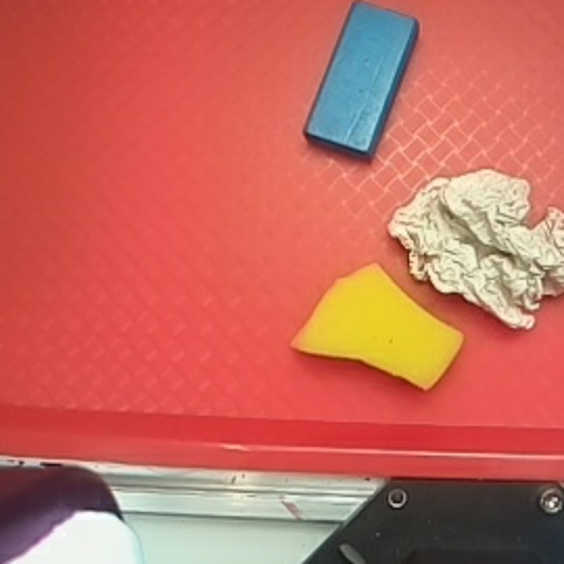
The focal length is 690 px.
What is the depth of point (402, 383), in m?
0.282
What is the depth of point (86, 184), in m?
0.294
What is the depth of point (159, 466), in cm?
28.3
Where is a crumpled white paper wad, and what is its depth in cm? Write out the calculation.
Position in the image: (491, 241)
Edges: (443, 293), (530, 206)
Size in the image = √((530 - 443)² + (293 - 206)²) = 123 px
Physical size ≈ 4.6 cm
Distance = focal length · physical size / size in the image = 690 · 4.6 / 123 = 25.8 cm
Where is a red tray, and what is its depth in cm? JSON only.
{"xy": [153, 276], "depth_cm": 29.0}
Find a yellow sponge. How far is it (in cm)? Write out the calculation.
Position in the image: (379, 331)
Edges: (324, 297), (433, 386)
Size in the image = √((433 - 324)² + (386 - 297)²) = 141 px
Physical size ≈ 5.2 cm
Distance = focal length · physical size / size in the image = 690 · 5.2 / 141 = 25.4 cm
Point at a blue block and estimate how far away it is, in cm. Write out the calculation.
Position in the image: (362, 74)
Edges: (336, 149), (388, 10)
Size in the image = √((388 - 336)² + (149 - 10)²) = 148 px
Physical size ≈ 6.3 cm
Distance = focal length · physical size / size in the image = 690 · 6.3 / 148 = 29.4 cm
